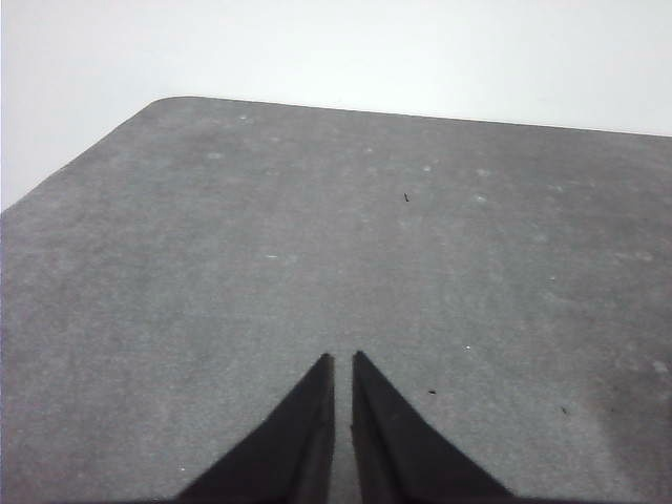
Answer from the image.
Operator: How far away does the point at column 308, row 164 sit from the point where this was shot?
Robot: 53.3 cm
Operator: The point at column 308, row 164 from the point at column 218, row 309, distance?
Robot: 26.0 cm
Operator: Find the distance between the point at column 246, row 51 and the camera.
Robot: 67.1 cm
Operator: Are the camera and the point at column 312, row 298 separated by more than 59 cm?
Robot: no
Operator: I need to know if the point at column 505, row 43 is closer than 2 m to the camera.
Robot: yes
